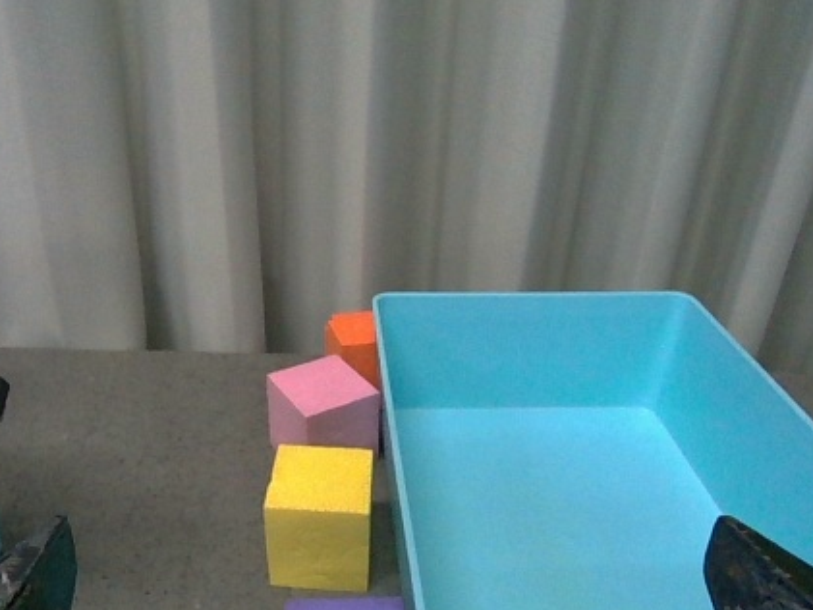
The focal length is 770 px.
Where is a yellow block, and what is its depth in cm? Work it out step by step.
Location: (317, 504)
Opposite edges: (265, 516), (369, 519)
Size in pixels = √((369 - 265)² + (519 - 516)²) = 104 px
Actual size ≈ 5.9 cm
Distance = focal length × actual size / size in pixels = 770 × 5.9 / 104 = 43.7 cm
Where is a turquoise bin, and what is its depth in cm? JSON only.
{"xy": [574, 433], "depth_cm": 59.7}
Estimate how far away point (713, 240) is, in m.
0.69
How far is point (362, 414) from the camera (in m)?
0.53
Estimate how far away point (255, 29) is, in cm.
61.1
